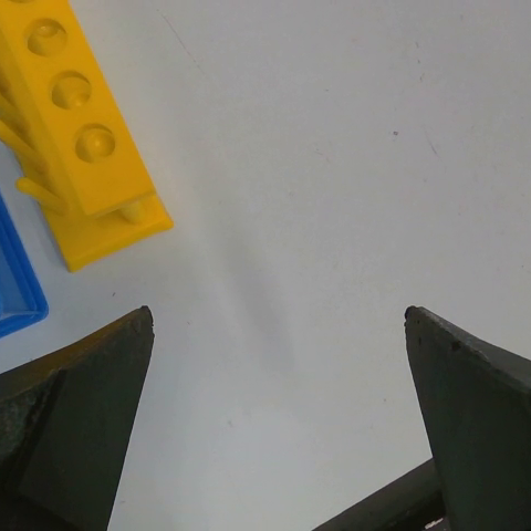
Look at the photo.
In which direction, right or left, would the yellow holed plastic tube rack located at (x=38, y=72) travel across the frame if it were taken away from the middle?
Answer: Left.
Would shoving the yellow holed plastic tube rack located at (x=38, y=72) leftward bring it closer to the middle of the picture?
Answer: No.
